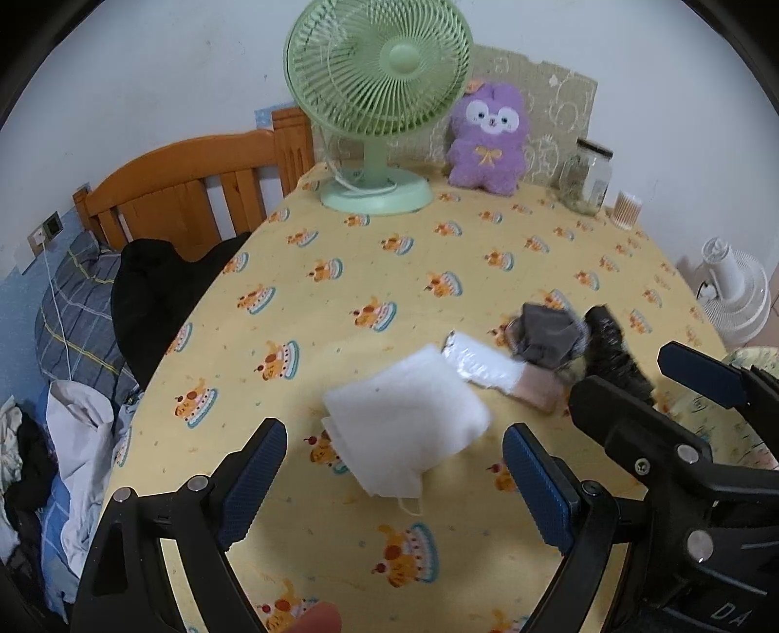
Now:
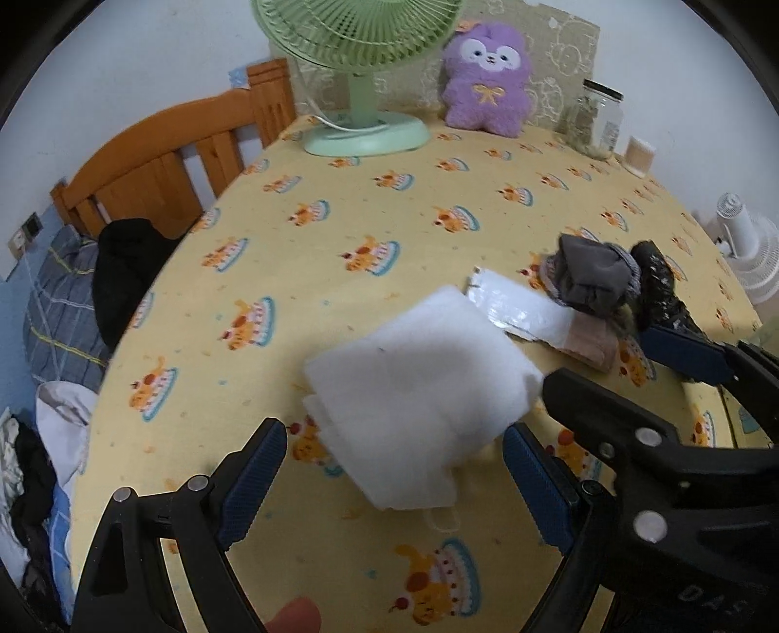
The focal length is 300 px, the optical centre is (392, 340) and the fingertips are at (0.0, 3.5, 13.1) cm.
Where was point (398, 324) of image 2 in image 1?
[391, 371]
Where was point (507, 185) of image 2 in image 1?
[493, 250]
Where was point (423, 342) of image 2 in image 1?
[406, 386]
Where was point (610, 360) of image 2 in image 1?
[553, 404]
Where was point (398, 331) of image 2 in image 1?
[390, 377]
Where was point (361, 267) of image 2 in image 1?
[366, 323]
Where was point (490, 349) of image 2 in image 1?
[451, 394]
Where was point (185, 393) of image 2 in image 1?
[225, 409]
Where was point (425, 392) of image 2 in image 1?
[405, 420]
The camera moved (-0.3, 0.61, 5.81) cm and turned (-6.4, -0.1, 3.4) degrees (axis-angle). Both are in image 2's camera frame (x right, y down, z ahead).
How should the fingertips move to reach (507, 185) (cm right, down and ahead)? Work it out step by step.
Same point in image 1: (493, 250)
Lens distortion: too large to triangulate
Depth by eye ≈ 25.2 cm
Right of the camera ≈ 11.3 cm
Down from the camera ≈ -15.2 cm
Offset = (right, down, depth) - fingertips = (11.3, -15.2, 25.2) - (0.0, 3.5, 13.1) = (11.3, -18.7, 12.1) cm
If I closed now, would that point be between the fingertips? no
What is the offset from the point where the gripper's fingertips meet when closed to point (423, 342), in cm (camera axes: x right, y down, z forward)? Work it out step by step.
Same point in image 1: (406, 386)
Lens distortion: small
Corrected for the turn = (406, 386) rotated by (6.4, 0.1, -3.4) degrees = (408, 351)
Shift in x = 408 - 423 = -15 px
Pixels from centre = 408 - 392 = 16 px
Depth = (focal length · move right - pixels from centre · move ahead) / shift = (300 · (-0.3) - 16 · 5.81) / (-15) = (-90 - 92.96) / (-15) = -182.96 / (-15) = 12.2 cm
Right of the camera = (x - centre x) · depth / focal length = (423 - 392) · 12.2 / 300 = 1.3 cm
Down from the camera = (y - centre y) · depth / focal length = (342 - 340) · 12.2 / 300 = 0.1 cm
Offset = (right, down, depth) - fingertips = (1.3, 0.1, 12.2) - (0.0, 3.5, 13.1) = (1.3, -3.4, -0.9) cm
If I closed now, would that point be between the fingertips? no
